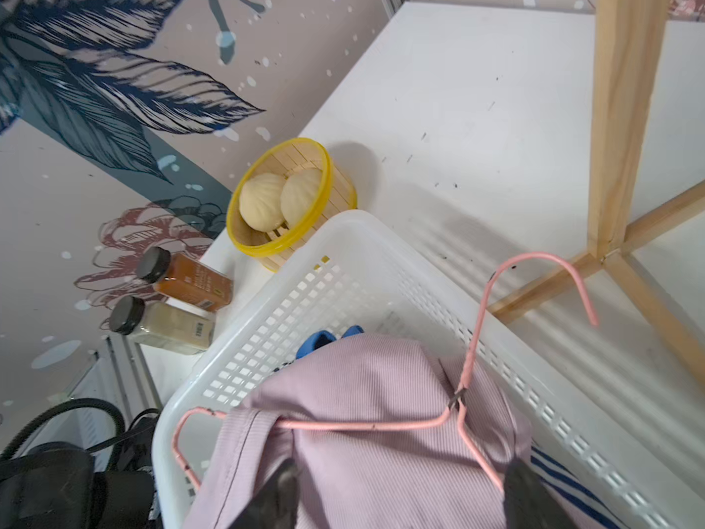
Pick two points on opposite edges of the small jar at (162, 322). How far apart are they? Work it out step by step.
Actual size ~ 5.1 cm
Endpoints: (156, 346), (167, 304)
Size in pixels = sqrt((167 - 156)**2 + (346 - 304)**2) = 43 px
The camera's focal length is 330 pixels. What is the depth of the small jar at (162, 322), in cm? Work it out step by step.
Distance from the camera = focal length * actual size / size in pixels = 330 * 5.1 / 43 = 39.1 cm
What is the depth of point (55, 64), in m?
0.404
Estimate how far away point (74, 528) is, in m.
0.299
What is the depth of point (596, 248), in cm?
26.5
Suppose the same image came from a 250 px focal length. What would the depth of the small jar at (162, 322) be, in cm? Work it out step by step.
Distance from the camera = focal length * actual size / size in pixels = 250 * 5.1 / 43 = 29.7 cm
